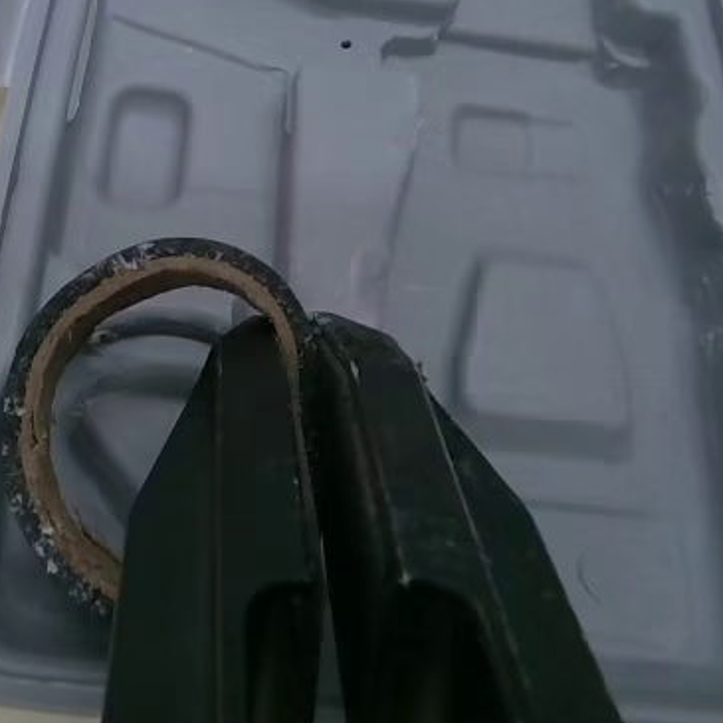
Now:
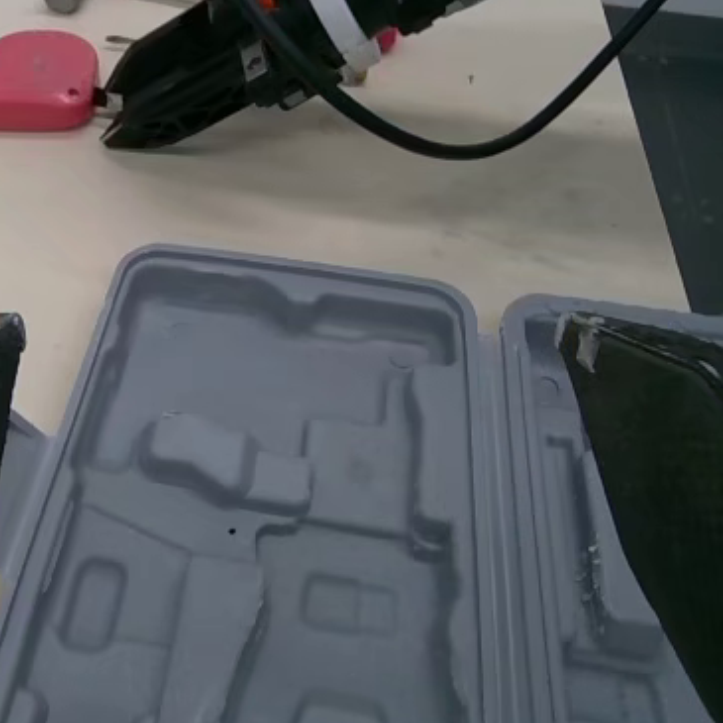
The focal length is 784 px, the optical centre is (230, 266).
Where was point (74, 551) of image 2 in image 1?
[103, 78]
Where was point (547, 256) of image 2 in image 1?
out of view
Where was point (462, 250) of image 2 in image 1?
out of view
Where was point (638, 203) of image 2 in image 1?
out of view
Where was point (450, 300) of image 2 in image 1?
out of view
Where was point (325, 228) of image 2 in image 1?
out of view
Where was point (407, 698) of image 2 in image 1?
[619, 252]
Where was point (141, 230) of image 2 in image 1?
out of view
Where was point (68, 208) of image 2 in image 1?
out of view
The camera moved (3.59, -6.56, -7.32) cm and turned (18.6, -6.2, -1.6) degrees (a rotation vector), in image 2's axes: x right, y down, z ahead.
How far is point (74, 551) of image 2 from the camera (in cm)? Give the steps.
Same point in image 1: (103, 78)
Lens distortion: small
With the camera's turn undone = (103, 78) rotated by (-18.6, 6.2, 1.6) degrees = (193, 335)
Shift in y = 335 − 551 = -216 px
Pixels from centre = 335 − 266 = 69 px
Depth = (focal length × move down − pixels from centre × move ahead) / shift = (784 × (-6.56) − 69 × (-7.32)) / (-216) = (-5143.04 − (-505.08)) / (-216) = -4637.96 / (-216) = 21.5 cm
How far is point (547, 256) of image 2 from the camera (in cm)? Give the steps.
Same point in image 1: out of view, so can't triangulate
Depth by eye ≈ 30.0 cm
